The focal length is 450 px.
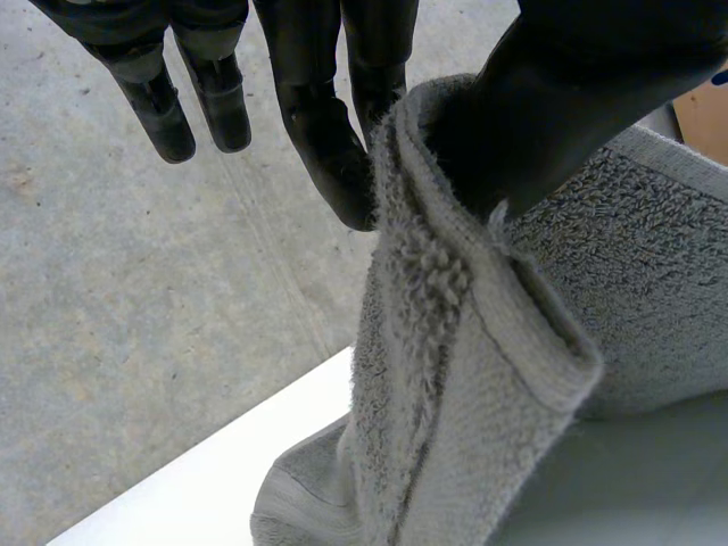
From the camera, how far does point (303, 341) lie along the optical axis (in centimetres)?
71.0

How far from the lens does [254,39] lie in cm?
69.6

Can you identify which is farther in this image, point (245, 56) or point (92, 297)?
point (245, 56)

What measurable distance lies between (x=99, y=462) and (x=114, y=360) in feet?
0.429

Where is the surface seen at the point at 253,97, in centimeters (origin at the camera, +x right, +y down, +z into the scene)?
(-17.4, -27.9, 69.1)

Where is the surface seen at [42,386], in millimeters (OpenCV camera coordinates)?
(-397, 135, 545)

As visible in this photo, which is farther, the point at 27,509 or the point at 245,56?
the point at 245,56

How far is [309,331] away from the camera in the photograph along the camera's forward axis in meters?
0.717

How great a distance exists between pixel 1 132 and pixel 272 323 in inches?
16.39

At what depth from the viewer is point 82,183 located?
57.6 centimetres

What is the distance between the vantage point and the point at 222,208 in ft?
2.166

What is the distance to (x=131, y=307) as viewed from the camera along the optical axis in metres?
0.596

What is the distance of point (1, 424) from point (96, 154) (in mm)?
351

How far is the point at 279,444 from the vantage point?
0.528 meters

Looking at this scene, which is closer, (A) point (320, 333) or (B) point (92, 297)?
(B) point (92, 297)

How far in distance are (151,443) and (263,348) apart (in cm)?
19.4

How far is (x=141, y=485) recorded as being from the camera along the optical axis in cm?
57.6

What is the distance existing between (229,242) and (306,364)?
0.736ft

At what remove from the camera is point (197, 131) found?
0.647 metres

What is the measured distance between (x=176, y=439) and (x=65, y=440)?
0.430 feet

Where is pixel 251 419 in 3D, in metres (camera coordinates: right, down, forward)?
(-0.160, 0.202, 0.631)
